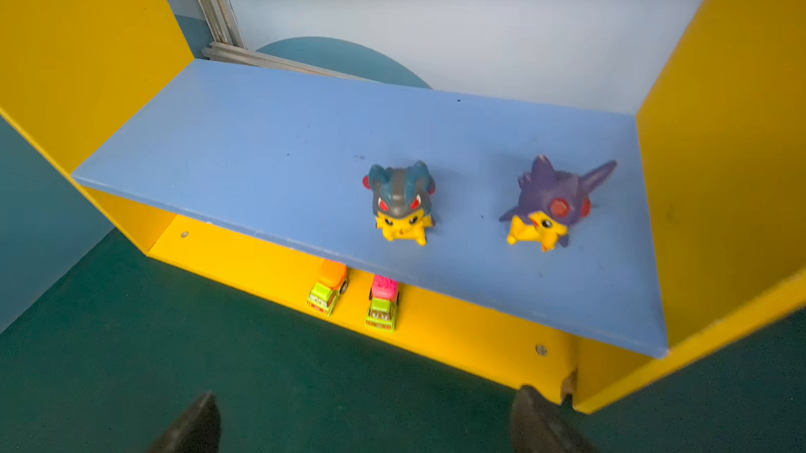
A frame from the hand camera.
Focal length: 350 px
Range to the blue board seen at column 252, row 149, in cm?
33.5 cm
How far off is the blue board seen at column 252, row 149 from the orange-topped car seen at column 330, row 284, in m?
0.149 m
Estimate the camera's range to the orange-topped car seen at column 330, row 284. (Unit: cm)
36.0 cm
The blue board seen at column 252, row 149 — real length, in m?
0.478 m
